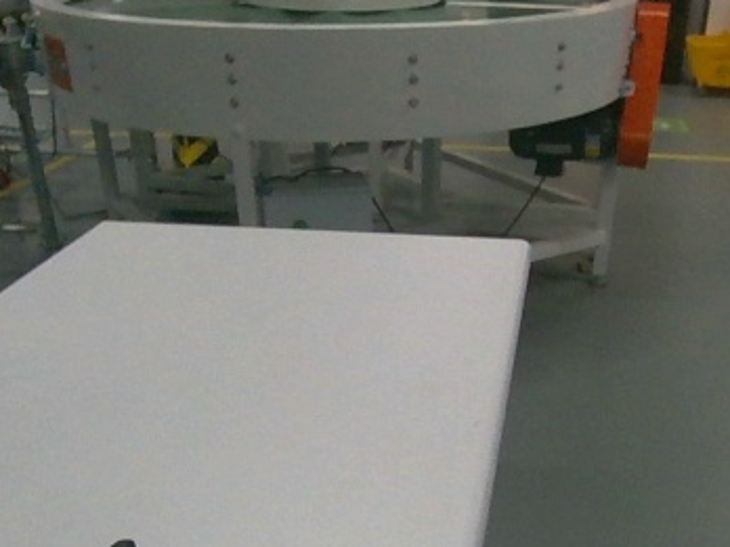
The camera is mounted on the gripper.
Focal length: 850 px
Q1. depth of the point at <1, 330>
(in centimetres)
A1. 76.7 centimetres.

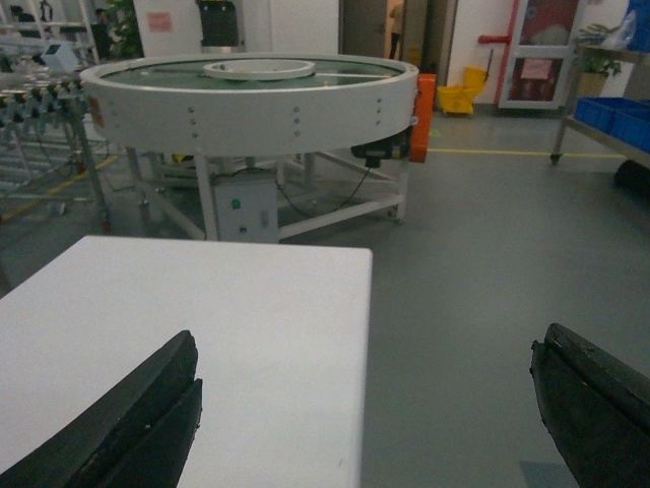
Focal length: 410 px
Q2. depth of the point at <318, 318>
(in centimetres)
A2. 50.5 centimetres.

